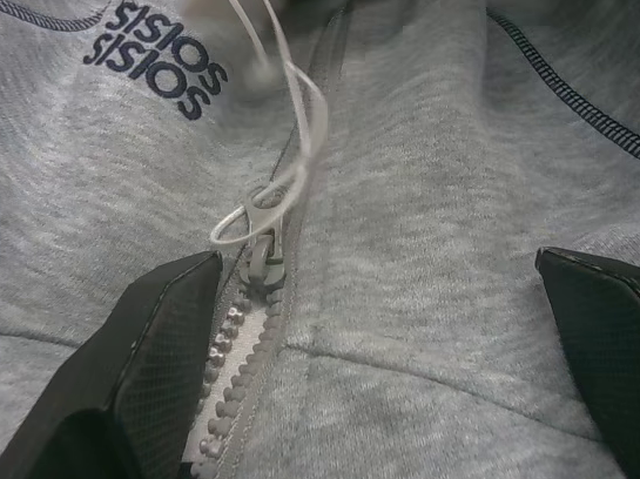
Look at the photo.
Query: What's the distance to the surface at <260, 431> from the camera position?
Result: 0.087 m
Query: Estimate how far from the lens the zip teeth at <223, 403> is.
Result: 0.090 m
Query: How far is the zip slider at <260, 258> from where the picture was taken?
Result: 0.103 m
Query: Let me know whether the dark chest logo at <157, 59> is farther from the camera than 0.3 m.
Result: no
Query: Can you see whether the surface at <209, 74> or the surface at <504, 422> is farther from the camera?
Result: the surface at <209, 74>
Query: How far does the surface at <500, 284> lie from the point of view of this shot?
Result: 0.101 m
